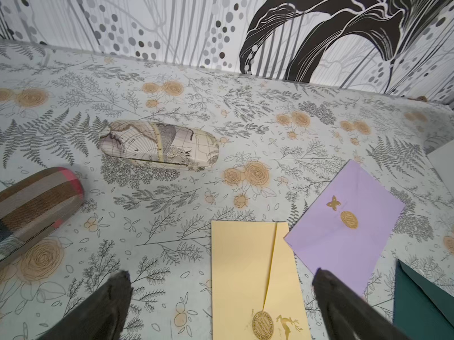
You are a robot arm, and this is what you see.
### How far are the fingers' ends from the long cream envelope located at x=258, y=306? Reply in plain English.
approx 159 mm

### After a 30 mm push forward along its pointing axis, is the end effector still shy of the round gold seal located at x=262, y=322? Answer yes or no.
Yes

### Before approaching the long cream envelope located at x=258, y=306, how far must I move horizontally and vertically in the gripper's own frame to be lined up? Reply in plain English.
Move 44 mm right and 137 mm down.

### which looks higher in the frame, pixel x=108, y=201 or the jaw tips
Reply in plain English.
Pixel x=108, y=201 is higher in the frame.

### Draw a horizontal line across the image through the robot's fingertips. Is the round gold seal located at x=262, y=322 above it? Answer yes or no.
No.

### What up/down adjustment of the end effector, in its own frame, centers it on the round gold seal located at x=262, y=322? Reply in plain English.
Around 145 mm down, I think.

